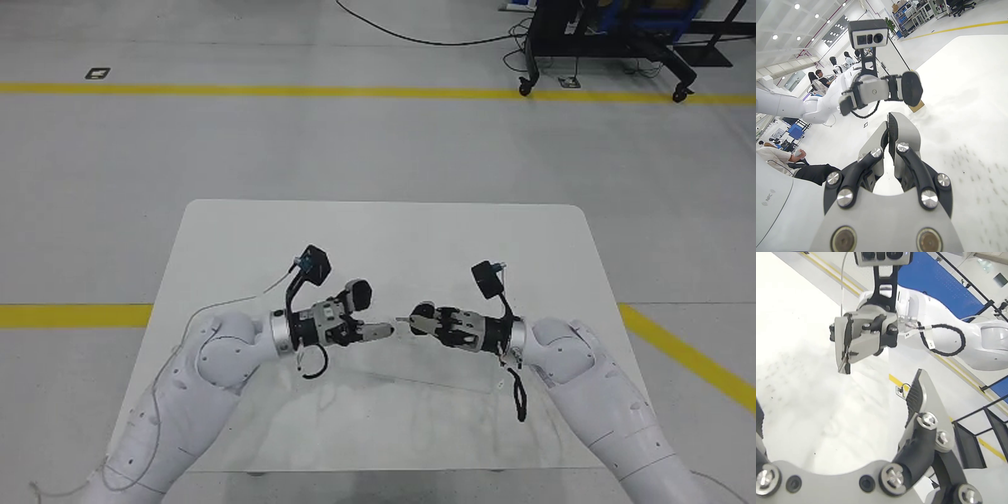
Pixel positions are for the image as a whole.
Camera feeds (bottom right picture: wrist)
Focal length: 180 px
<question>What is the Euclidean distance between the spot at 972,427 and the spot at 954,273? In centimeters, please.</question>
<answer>253</answer>
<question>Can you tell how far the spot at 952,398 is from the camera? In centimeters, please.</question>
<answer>336</answer>
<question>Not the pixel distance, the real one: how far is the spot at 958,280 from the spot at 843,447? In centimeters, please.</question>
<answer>372</answer>
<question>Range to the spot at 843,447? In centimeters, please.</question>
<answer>29</answer>
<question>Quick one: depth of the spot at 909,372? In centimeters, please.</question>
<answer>286</answer>
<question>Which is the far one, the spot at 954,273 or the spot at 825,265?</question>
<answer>spot at 954,273</answer>
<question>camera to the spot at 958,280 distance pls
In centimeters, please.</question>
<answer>324</answer>
